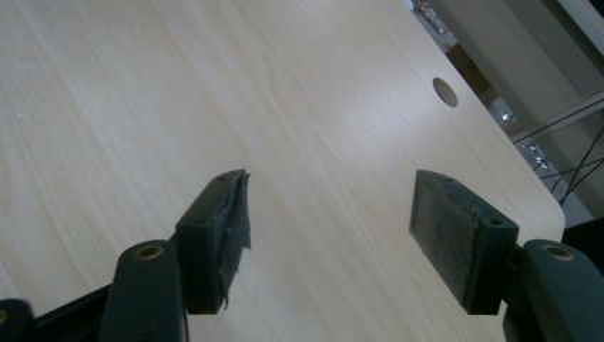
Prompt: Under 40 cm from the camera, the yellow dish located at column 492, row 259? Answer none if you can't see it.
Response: none

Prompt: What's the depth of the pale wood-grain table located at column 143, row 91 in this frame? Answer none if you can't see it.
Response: around 20.0 cm

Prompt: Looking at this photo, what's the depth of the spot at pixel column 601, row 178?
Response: around 127.9 cm

